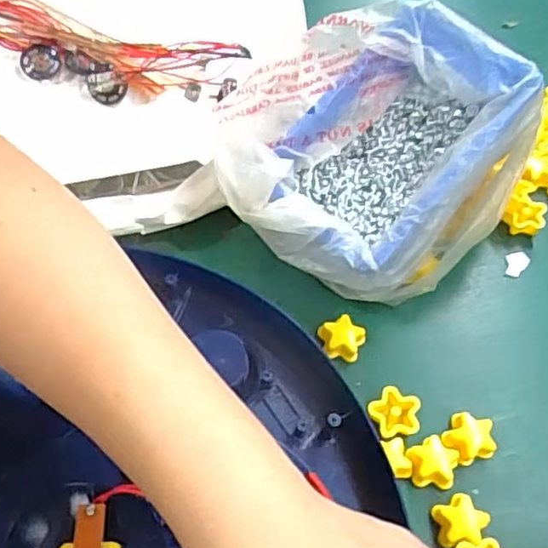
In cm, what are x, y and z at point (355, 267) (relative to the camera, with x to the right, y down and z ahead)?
(4.4, -0.3, 33.3)

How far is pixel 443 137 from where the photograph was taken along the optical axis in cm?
38.2

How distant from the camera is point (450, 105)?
38.4 centimetres

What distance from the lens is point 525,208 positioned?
0.398m

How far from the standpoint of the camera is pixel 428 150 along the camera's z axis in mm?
383

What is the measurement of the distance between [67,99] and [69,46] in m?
0.039

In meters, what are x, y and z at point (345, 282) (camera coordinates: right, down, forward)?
(0.040, 0.005, 0.345)

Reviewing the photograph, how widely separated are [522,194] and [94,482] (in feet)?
0.995

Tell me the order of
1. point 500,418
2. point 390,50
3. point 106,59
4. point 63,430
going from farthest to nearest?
point 106,59 → point 390,50 → point 500,418 → point 63,430

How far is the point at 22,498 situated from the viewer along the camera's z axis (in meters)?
0.279

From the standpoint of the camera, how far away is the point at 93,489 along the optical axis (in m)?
0.283

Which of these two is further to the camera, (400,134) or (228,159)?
(400,134)

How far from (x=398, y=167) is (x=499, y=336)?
11.9 centimetres

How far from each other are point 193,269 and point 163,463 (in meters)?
0.149

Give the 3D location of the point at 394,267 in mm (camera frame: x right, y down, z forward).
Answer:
(65, -3, 336)

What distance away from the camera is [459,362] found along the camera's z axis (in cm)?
36.0

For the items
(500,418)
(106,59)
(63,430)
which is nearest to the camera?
(63,430)

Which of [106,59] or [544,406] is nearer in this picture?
[544,406]

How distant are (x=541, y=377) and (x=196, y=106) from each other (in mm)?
301

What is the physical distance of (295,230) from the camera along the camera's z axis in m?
0.339

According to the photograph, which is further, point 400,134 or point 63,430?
point 400,134

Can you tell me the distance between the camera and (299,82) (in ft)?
1.225

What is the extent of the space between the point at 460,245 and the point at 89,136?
29.6cm
